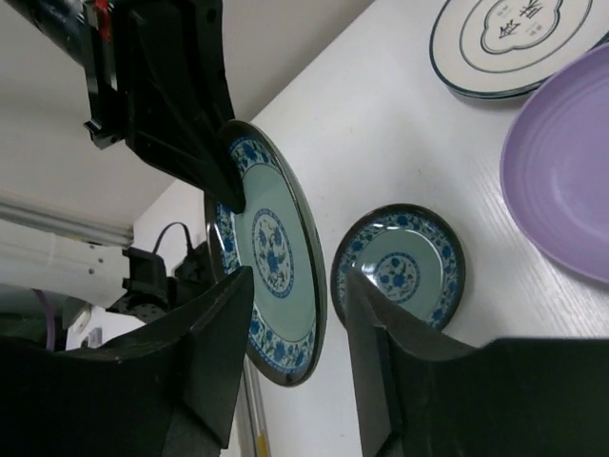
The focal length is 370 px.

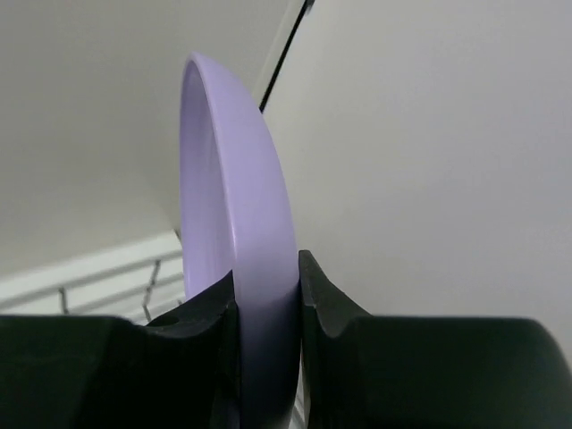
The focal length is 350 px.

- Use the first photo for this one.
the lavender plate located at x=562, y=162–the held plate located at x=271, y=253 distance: 9.9 inches
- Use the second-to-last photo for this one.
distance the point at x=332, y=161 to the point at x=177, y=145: 11.4 inches
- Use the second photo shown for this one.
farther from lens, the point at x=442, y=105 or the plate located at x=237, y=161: The point at x=442, y=105
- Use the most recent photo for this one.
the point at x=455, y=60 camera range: 10.1 inches
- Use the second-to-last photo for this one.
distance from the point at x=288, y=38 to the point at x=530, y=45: 13.9 inches
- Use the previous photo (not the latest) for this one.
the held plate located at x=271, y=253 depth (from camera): 9.0 inches
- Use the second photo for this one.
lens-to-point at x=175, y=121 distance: 14.8 inches
